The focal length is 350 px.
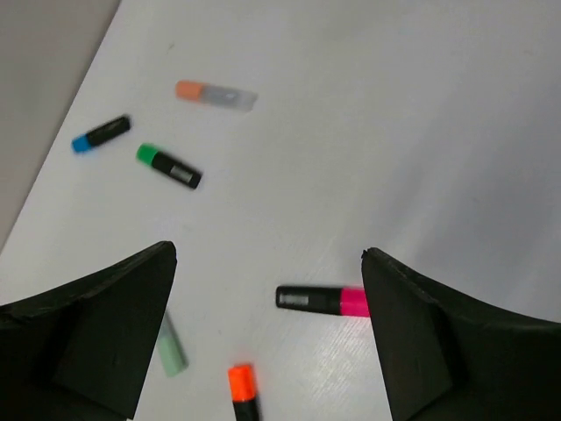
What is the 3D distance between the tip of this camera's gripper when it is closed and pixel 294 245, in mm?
233

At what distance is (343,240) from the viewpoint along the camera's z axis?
1.184 ft

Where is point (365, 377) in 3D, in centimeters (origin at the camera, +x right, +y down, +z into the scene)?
(8.4, 16.1, 33.6)

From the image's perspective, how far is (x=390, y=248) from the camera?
342 millimetres

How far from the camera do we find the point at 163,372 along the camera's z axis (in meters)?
0.428

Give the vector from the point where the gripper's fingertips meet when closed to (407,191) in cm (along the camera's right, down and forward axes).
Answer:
(13.2, -3.9, 19.3)

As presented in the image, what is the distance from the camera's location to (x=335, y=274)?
359 mm

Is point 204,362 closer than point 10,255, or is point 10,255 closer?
point 204,362

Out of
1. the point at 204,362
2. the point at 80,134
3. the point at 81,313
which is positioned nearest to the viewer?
the point at 81,313

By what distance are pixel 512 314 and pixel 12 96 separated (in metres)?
0.629

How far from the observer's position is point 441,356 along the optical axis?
76 mm

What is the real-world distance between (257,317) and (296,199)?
0.457 feet

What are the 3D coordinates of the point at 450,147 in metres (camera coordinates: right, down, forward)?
(0.165, -0.064, 0.331)

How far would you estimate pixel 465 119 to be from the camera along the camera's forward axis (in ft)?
1.081

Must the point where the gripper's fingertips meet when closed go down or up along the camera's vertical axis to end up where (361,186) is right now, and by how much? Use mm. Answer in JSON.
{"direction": "up", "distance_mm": 45}

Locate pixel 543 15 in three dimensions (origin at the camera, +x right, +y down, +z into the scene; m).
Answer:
(0.242, -0.182, 0.315)

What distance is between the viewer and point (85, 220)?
51.3 cm

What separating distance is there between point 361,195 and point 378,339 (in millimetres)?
248

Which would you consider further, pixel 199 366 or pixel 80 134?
pixel 80 134

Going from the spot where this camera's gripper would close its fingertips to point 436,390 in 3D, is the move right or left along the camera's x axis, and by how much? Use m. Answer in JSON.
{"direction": "right", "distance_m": 0.042}

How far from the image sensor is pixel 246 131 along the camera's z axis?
0.423 metres

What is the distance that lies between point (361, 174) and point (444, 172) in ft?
0.262

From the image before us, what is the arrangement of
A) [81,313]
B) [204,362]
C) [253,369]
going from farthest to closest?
[204,362]
[253,369]
[81,313]

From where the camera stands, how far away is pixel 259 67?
42.7 cm

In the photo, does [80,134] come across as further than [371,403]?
Yes

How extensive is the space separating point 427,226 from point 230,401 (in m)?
0.288

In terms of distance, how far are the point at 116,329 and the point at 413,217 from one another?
11.74 inches
